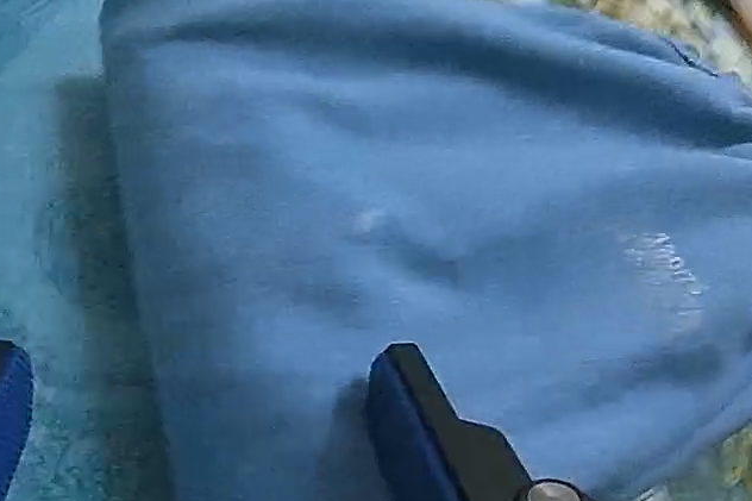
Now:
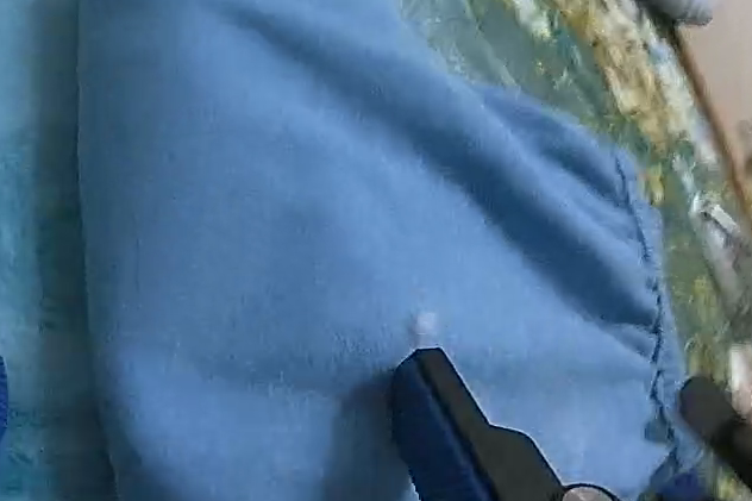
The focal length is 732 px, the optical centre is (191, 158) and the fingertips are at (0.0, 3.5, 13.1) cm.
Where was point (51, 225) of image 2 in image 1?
[107, 248]
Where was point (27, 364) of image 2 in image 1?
[94, 342]
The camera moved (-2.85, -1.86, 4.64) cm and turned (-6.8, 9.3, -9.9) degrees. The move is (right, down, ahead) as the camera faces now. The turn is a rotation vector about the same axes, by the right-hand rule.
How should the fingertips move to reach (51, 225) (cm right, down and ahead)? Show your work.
In image 1: (107, 248)
Lens distortion: small
With the camera's turn undone = (107, 248) rotated by (6.8, -9.3, 9.9) degrees = (-23, 136)
Parallax in y = 136 − 225 = -89 px
Pixels from centre = 136 − 158 = -22 px
Depth = (focal length × move down − pixels from centre × move ahead) / parallax = (732 × (-1.86) − (-22) × 4.64) / (-89) = (-1361.52 − (-102.08)) / (-89) = -1259.44 / (-89) = 14.2 cm
Right of the camera = (x − centre x) × depth / focal length = (51 − 191) × 14.2 / 732 = -2.7 cm
Down from the camera = (y − centre y) × depth / focal length = (225 − 158) × 14.2 / 732 = 1.3 cm
Offset = (right, down, depth) − fingertips = (-2.7, 1.3, 14.2) − (0.0, 3.5, 13.1) = (-2.7, -2.2, 1.1) cm
Is that point where the fingertips would close? no
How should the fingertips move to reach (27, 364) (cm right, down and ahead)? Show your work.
In image 1: (94, 342)
Lens distortion: small
With the camera's turn undone = (94, 342) rotated by (6.8, -9.3, 9.9) degrees = (-50, 227)
Parallax in y = 227 − 364 = -137 px
Pixels from centre = 227 − 158 = 69 px
Depth = (focal length × move down − pixels from centre × move ahead) / parallax = (732 × (-1.86) − 69 × 4.64) / (-137) = (-1361.52 − 320.16) / (-137) = -1681.68 / (-137) = 12.3 cm
Right of the camera ≈ -2.9 cm
Down from the camera ≈ 3.6 cm
Offset = (right, down, depth) − fingertips = (-2.9, 3.6, 12.3) − (0.0, 3.5, 13.1) = (-2.9, 0.1, -0.8) cm
Is that point where the fingertips would close? maybe
